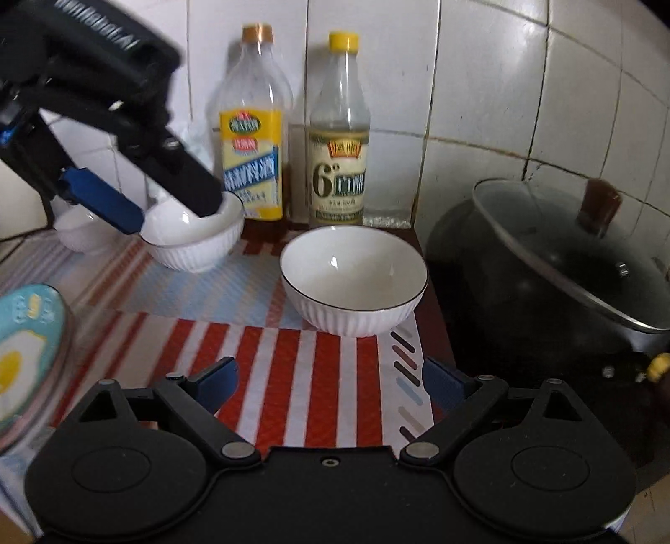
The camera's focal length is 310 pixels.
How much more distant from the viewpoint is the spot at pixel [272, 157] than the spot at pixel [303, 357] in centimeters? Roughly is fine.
by 6cm
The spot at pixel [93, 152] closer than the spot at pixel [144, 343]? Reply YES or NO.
NO.
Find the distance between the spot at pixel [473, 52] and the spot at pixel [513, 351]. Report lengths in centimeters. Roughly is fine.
I'd say 34cm.
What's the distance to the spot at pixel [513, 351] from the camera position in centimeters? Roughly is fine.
21cm from the camera.
